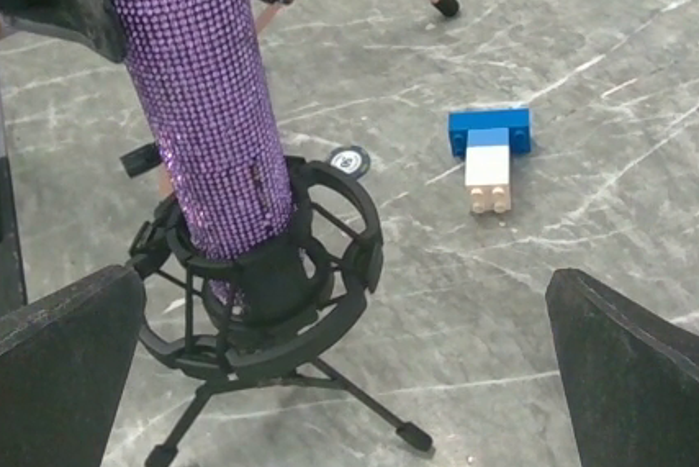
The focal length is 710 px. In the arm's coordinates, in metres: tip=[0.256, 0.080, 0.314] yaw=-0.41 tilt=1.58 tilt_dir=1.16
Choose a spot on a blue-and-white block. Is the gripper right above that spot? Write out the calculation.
Blue-and-white block: at (487, 140)
Going straight down, the gripper lands: below the image
Gap right in the image ≈ 0.044 m
Gap up in the image ≈ 0.307 m
Image right, in the arm's axes = (cos(yaw), sin(yaw)) = (cos(-0.41), sin(-0.41)) = (0.917, -0.399)
Image up, in the arm's axes = (-sin(yaw), cos(yaw)) = (0.399, 0.917)
Move = gap right × image right + gap up × image up = 0.044 × (0.917, -0.399) + 0.307 × (0.399, 0.917) = (0.163, 0.264) m
New position = tip + move = (0.256, 0.080) + (0.163, 0.264) = (0.419, 0.344) m
Distance to move = √(0.163² + 0.264²) = 0.310 m
Lined up (within 0.02 m)? 0.310 ≥ 0.02, so no
